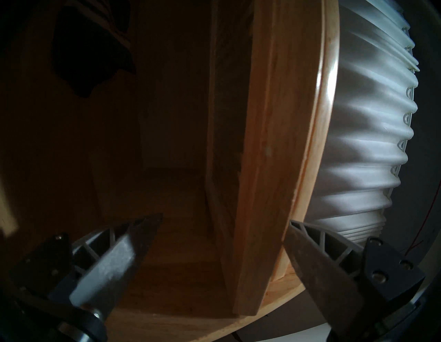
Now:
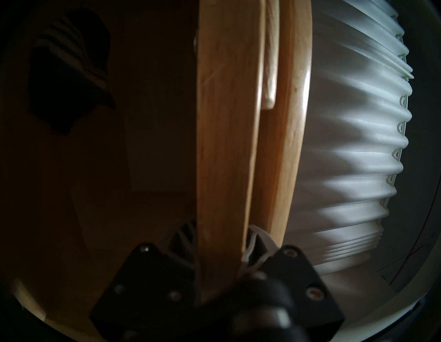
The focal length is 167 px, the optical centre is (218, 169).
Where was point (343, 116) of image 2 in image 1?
[352, 103]
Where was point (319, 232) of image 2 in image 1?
[323, 219]
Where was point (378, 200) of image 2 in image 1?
[382, 190]
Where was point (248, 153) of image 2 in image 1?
moved
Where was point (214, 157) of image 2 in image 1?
moved
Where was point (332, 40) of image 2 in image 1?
[342, 27]
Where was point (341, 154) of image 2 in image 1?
[349, 141]
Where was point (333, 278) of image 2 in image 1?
hidden
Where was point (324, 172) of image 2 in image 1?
[330, 160]
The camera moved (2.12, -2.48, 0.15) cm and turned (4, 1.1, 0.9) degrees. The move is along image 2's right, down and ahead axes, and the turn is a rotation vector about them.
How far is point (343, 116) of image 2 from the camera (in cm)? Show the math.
In image 1: (352, 103)
Lens distortion: too large to triangulate
Estimated depth: about 104.9 cm
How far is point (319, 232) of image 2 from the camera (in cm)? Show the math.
In image 1: (323, 219)
Lens distortion: too large to triangulate
Estimated depth: about 123.6 cm
